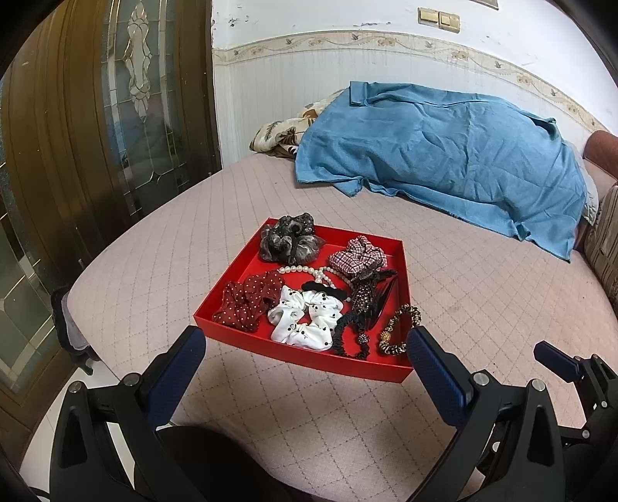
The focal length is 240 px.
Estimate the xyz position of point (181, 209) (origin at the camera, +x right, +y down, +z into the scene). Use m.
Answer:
(-0.318, -0.125, 0.534)

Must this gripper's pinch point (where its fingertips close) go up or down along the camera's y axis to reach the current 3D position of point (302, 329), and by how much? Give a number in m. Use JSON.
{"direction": "down", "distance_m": 0.038}

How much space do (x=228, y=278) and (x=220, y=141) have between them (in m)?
1.06

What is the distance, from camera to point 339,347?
0.23 metres

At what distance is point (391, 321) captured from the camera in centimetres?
26.6

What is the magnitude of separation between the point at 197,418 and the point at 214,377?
52 millimetres

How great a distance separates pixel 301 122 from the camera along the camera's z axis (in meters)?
0.74

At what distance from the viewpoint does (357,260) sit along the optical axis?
32.8 centimetres

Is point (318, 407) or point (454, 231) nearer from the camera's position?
point (318, 407)

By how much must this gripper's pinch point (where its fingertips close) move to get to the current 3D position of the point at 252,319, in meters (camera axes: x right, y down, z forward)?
(-0.058, 0.030, 0.113)

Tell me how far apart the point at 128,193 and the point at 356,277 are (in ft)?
3.00

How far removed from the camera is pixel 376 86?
0.70 metres

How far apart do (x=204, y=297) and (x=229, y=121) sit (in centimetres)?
110.2

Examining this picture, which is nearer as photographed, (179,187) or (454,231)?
(454,231)

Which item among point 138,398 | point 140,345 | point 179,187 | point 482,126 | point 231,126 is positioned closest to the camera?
point 138,398

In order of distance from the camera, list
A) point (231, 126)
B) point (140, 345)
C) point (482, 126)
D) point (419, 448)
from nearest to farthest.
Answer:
point (419, 448), point (140, 345), point (482, 126), point (231, 126)

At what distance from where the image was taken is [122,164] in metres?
0.64

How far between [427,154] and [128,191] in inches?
40.94

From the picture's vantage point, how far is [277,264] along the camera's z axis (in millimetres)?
357

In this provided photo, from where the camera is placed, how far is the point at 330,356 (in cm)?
20.9

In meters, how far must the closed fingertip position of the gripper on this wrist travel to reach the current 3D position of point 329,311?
0.13

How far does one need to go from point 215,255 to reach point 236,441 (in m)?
0.29

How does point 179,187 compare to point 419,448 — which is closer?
point 419,448

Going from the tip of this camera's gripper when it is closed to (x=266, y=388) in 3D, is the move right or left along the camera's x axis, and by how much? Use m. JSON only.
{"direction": "left", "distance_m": 0.041}

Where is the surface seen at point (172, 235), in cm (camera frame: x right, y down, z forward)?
(-27.9, -4.9, 43.6)

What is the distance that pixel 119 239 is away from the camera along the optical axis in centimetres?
44.2

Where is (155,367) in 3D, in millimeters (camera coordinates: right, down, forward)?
(-56, 40, 68)
